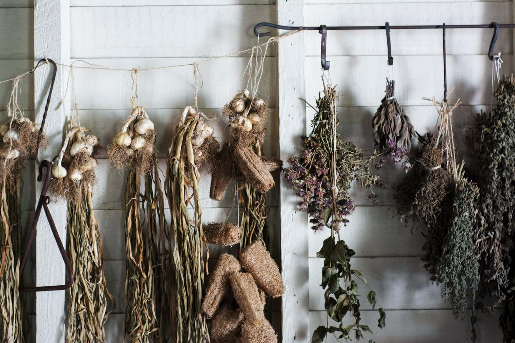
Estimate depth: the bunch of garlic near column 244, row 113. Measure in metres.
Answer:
1.22
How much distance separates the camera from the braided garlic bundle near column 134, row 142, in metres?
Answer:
1.21
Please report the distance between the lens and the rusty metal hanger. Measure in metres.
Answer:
1.24
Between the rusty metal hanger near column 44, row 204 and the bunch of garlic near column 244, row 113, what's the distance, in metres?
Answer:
0.56
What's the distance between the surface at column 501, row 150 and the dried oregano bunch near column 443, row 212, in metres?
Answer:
0.21
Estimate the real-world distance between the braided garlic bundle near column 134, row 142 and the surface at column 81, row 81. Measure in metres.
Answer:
0.26
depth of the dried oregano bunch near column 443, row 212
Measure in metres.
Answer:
1.24
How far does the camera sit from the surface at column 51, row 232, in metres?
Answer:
1.25
